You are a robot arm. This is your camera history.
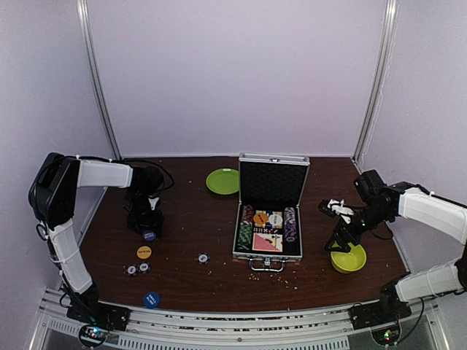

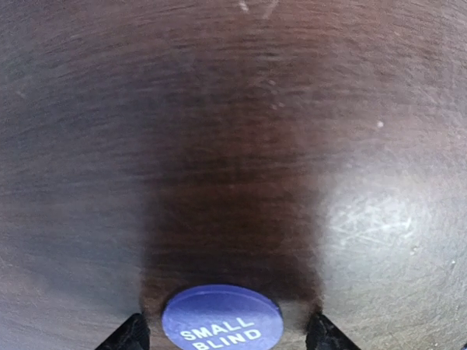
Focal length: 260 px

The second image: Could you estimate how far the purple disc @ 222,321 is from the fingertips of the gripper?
0.3 inches
